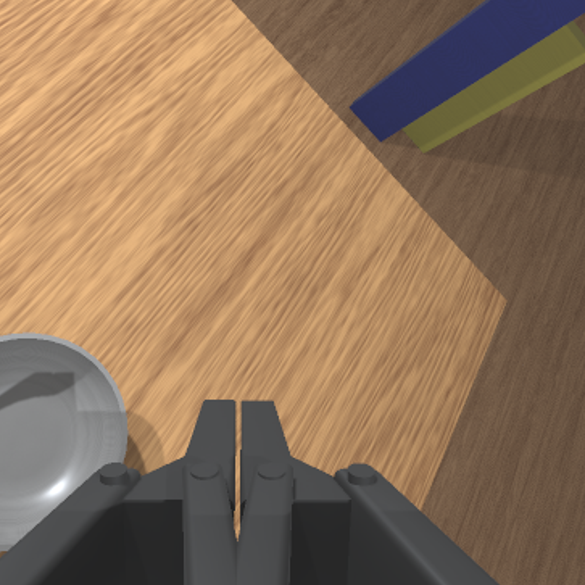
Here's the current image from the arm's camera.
Now determine: the bowl at [10, 435] or the point at [157, 161], which is farther from the camera?
Answer:
Of the bowl at [10, 435] and the point at [157, 161], the one farther from the camera is the point at [157, 161].
What's the camera depth reading for the point at [563, 131]? No need to be exact.
Answer:
The point at [563, 131] is at a depth of 232 centimeters.
Which is further off, the point at [21, 97] or the point at [231, 12]?
Answer:
Looking at the point at [21, 97] and the point at [231, 12], the one further back is the point at [231, 12].
What distance is the point at [284, 347] from the camera at? No need to be exact.
Answer:
The depth of the point at [284, 347] is 45 centimeters.
If you measured straight from the bowl at [10, 435] to the point at [563, 131] with a ruler, what would you get? No need to be exact.
Answer:
Between the bowl at [10, 435] and the point at [563, 131], the distance is 242 centimeters.
